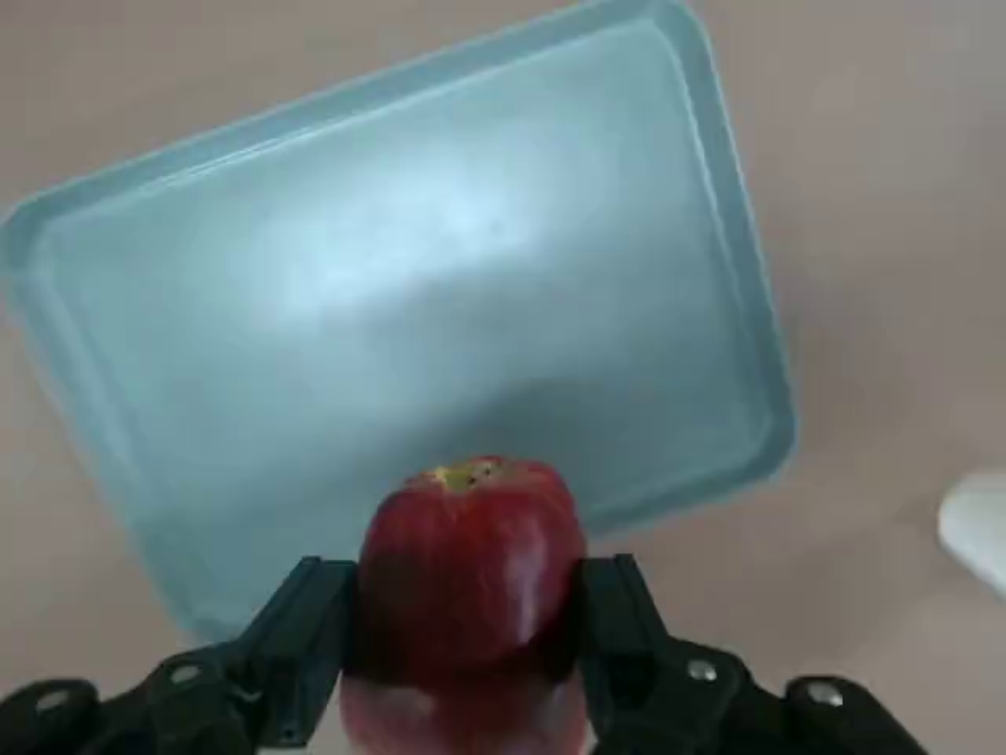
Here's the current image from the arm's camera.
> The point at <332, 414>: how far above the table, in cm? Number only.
0.0
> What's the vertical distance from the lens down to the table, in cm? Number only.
31.6
